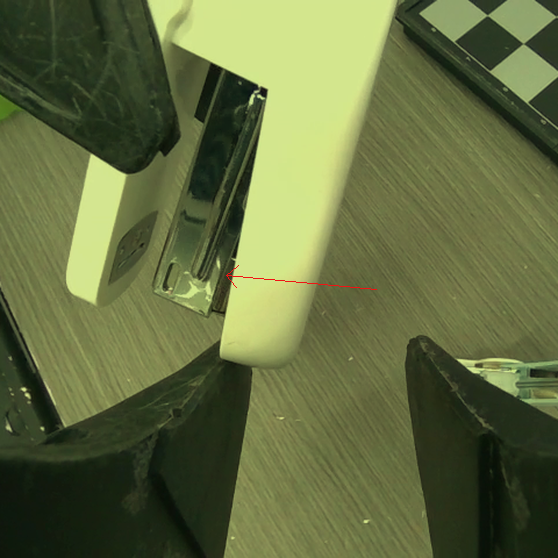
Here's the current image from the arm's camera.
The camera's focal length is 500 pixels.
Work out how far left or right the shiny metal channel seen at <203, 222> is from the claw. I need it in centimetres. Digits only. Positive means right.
-2.3
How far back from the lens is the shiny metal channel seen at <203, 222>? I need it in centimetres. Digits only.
10.0
